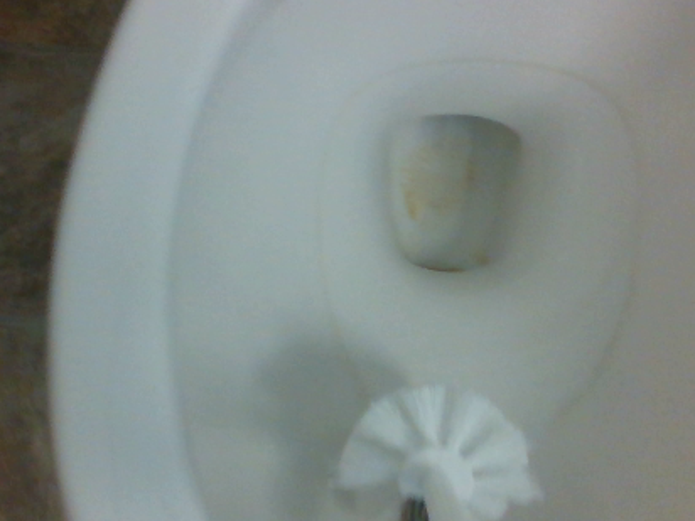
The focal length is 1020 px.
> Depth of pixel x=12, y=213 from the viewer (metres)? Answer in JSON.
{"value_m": 0.685}
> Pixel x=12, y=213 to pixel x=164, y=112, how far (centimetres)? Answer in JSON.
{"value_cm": 38.8}
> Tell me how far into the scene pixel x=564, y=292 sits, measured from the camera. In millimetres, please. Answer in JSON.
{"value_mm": 520}
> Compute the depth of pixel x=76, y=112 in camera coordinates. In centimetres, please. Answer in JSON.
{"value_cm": 69.9}
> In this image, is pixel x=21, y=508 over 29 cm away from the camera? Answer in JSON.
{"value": true}
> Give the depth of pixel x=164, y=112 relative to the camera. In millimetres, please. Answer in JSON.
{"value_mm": 335}
